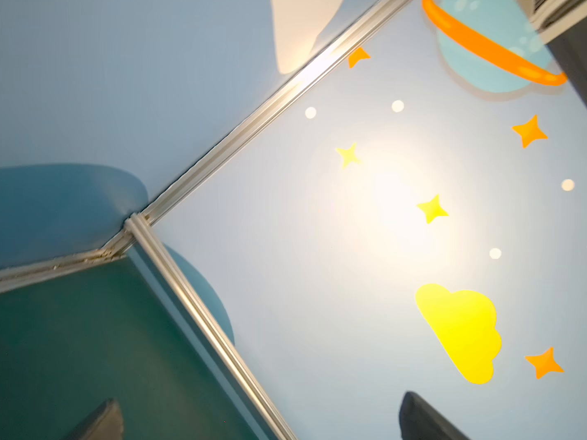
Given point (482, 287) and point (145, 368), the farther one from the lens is point (482, 287).
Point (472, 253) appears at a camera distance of 0.61 meters.
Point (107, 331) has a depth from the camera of 0.42 meters.
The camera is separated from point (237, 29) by 0.33 meters.
